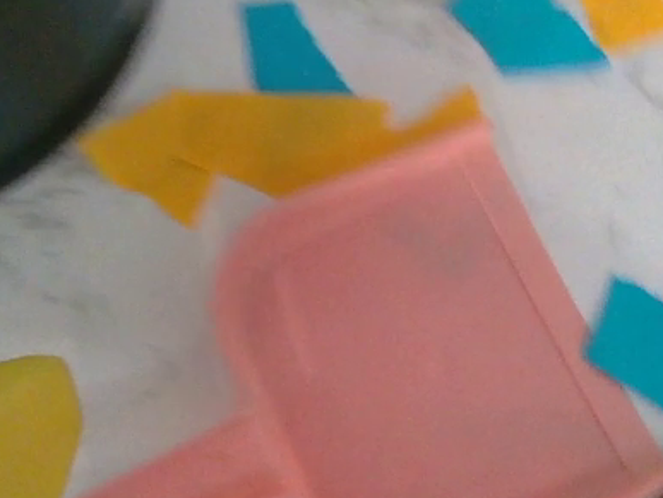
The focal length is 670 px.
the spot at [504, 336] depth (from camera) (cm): 24.6
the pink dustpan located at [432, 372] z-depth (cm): 24.1
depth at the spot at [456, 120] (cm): 26.7
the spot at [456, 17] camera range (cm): 27.8
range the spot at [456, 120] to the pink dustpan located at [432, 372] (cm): 10.0
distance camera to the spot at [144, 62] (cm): 26.2
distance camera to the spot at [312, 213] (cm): 24.9
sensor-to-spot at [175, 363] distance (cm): 23.5
